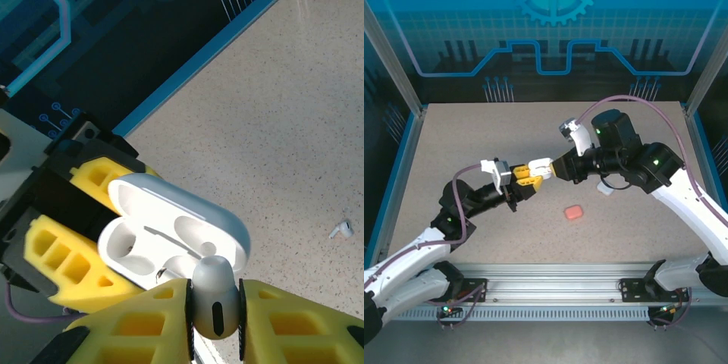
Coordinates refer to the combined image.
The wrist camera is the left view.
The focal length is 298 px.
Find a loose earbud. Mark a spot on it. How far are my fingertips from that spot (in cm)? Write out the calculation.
Where the fingertips would meet: at (216, 295), depth: about 9.3 cm
Loose earbud: at (340, 228), depth: about 41.3 cm
Forward = object depth - fingertip depth = 41.3 - 9.3 = 32.0 cm
Right of the fingertips: about 17.7 cm
Down from the fingertips: about 2.6 cm
Straight-line distance = sqrt(forward^2 + right^2 + down^2) = sqrt(32.0^2 + 17.7^2 + 2.6^2) = 36.7 cm
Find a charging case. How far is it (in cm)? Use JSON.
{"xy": [167, 228], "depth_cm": 11.0}
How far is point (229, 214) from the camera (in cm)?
10.1
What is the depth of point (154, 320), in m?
0.070
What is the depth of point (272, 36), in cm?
64.9
